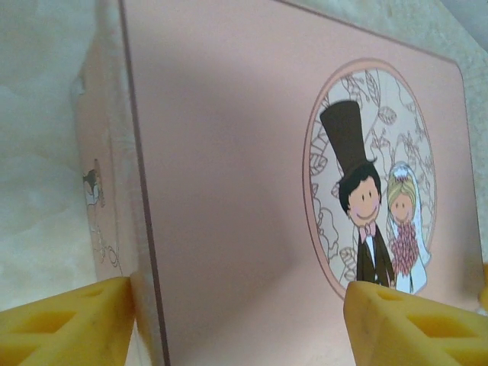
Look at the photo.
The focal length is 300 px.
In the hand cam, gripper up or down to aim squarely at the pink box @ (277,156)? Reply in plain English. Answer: Going by the hand-eye camera, the hand must shift toward the pink box up.
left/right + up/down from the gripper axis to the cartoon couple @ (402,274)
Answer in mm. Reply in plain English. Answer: In the gripper frame, pointing the fingers straight at the cartoon couple @ (402,274) calls for a shift of 82 mm right and 35 mm down.
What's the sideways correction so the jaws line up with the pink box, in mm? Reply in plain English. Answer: I need to move sideways to line up with the pink box, and the move is 13 mm right.
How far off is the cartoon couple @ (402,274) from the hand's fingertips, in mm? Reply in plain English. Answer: The Euclidean distance from the gripper fingertips to the cartoon couple @ (402,274) is 100 mm.
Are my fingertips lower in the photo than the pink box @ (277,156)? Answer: Yes.
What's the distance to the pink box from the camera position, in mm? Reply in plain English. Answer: The camera's distance to the pink box comes out to 108 mm.
